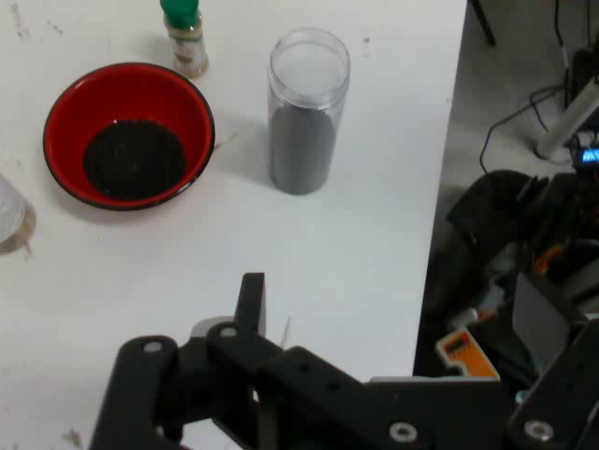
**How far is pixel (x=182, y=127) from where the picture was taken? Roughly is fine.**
The depth of pixel (x=182, y=127) is 23 inches.

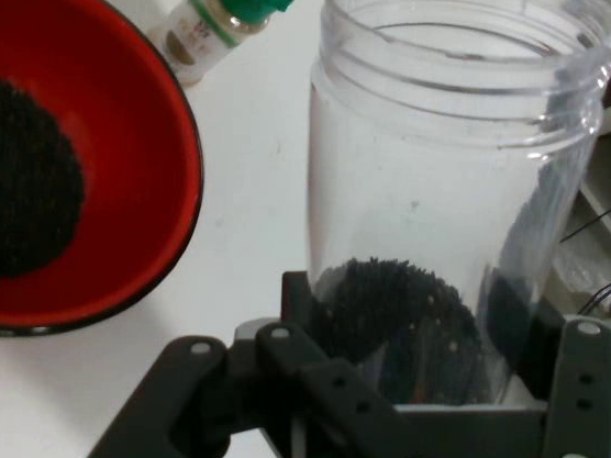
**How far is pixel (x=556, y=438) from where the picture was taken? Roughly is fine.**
The depth of pixel (x=556, y=438) is 4 inches.

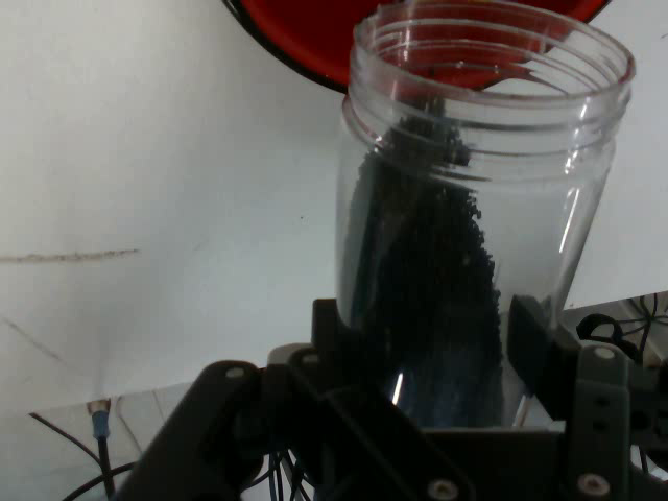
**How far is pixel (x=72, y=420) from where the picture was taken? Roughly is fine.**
The depth of pixel (x=72, y=420) is 48 inches.

